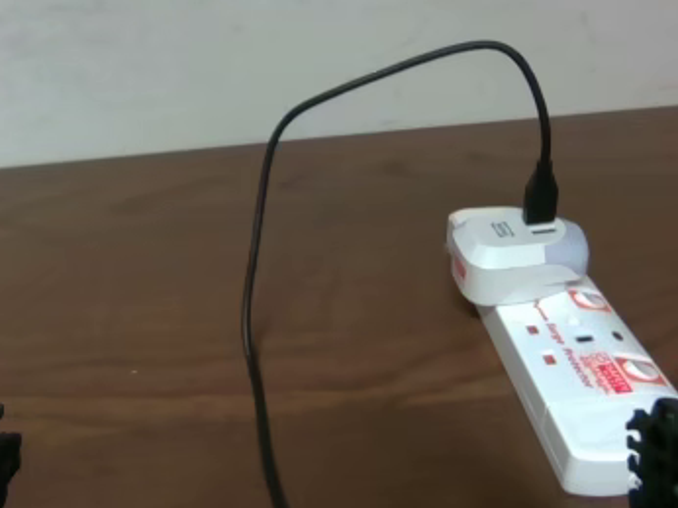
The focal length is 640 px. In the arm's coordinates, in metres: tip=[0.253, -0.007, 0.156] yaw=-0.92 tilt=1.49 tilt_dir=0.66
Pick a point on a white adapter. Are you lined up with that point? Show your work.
White adapter: pixel (520, 248)
Spot straight below the gripper: below the image
Error right in the image ≈ 0.099 m
Error up in the image ≈ 0.220 m
Image right, in the arm's axes = (cos(yaw), sin(yaw)) = (cos(-0.92), sin(-0.92)) = (0.606, -0.796)
Image up, in the arm's axes = (-sin(yaw), cos(yaw)) = (0.796, 0.606)
Move = error right × image right + error up × image up = 0.099 × (0.606, -0.796) + 0.220 × (0.796, 0.606) = (0.235, 0.055) m
New position = tip + move = (0.253, -0.007) + (0.235, 0.055) = (0.488, 0.048) m
Length of the move = √(0.235² + 0.055²) = 0.241 m
Lined up (within 0.02 m)? 0.241 ≥ 0.02, so no
